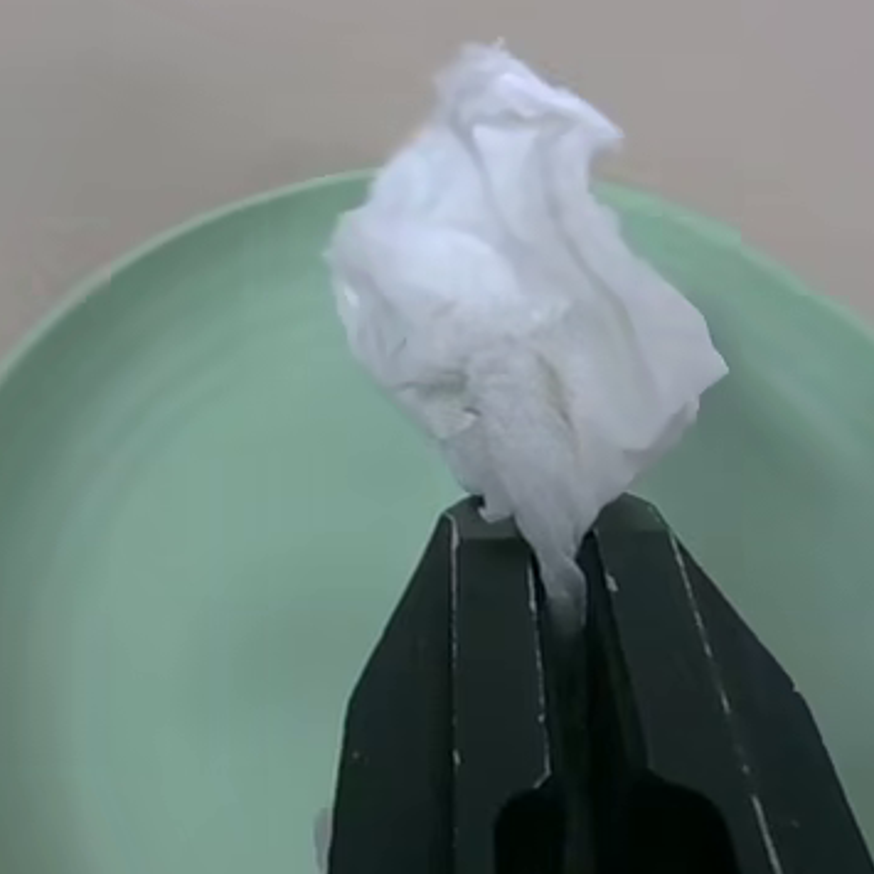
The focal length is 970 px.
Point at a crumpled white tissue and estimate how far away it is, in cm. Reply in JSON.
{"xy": [518, 353], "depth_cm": 9.0}
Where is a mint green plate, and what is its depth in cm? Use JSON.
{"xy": [131, 636], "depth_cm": 15.1}
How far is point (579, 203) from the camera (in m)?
0.10
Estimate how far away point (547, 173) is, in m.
0.10
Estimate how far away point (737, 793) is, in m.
0.06
